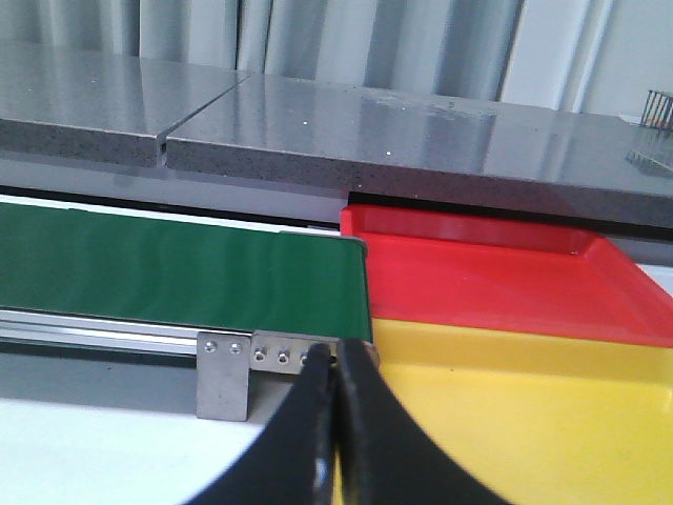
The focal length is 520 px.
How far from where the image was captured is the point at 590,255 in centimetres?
62.6

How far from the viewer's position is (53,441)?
0.316 meters

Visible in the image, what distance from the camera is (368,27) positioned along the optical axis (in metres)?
1.149

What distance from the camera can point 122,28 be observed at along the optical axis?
1157 millimetres

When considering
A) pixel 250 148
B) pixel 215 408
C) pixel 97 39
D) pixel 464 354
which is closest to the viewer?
pixel 215 408

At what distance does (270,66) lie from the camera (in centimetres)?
117.5

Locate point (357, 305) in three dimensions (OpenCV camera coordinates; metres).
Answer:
(0.016, 0.046, 0.362)

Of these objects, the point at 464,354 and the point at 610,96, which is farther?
the point at 610,96

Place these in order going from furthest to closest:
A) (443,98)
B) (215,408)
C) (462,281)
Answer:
(443,98)
(462,281)
(215,408)

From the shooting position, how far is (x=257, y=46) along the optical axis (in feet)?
3.801

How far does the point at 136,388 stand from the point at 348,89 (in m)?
0.838

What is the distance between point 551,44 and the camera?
3.620 feet

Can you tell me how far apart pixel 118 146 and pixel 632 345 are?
0.555m

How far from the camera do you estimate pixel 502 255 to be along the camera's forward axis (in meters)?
0.625

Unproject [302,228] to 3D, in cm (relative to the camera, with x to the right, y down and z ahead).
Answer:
(-3.9, -1.4, 63.9)

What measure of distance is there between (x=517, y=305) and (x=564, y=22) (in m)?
0.819

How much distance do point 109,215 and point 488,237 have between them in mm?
426

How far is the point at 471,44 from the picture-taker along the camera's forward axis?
1141mm

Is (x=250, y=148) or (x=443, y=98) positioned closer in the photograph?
(x=250, y=148)

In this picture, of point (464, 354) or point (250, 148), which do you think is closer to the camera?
point (464, 354)

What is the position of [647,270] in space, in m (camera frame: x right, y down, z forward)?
(0.382, 0.037, 0.636)

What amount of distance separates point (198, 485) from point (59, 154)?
0.458m

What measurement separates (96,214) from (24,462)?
21.1 cm
